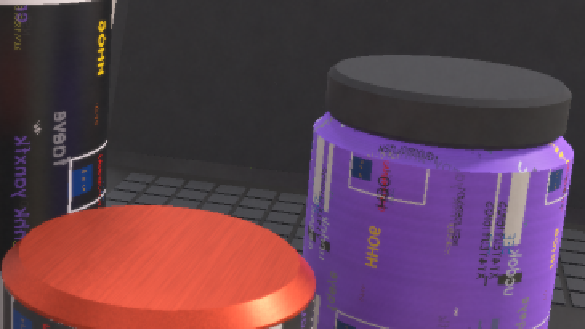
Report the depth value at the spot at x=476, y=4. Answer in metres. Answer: Around 0.622 m
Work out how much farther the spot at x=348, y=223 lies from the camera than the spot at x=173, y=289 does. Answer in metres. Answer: Around 0.093 m
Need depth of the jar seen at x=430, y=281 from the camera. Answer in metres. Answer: Around 0.300 m
